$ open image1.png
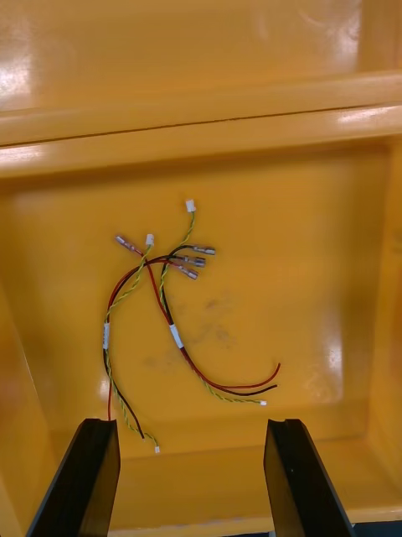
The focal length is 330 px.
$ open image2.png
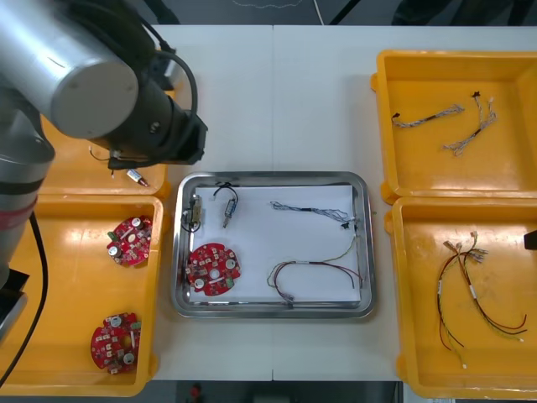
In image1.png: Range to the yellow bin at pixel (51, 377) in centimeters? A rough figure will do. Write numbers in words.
twenty-nine centimetres
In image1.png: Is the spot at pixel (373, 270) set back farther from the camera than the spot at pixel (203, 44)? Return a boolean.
true
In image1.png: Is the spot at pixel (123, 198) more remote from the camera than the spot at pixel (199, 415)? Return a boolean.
false
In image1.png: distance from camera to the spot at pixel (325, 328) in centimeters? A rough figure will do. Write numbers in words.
twenty-eight centimetres
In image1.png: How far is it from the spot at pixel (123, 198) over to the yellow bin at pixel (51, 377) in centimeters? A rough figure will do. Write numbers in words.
seventeen centimetres
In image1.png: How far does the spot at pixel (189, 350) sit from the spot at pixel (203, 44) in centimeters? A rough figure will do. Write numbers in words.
twenty-two centimetres
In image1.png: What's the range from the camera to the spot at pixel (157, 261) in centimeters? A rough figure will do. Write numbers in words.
twenty-five centimetres
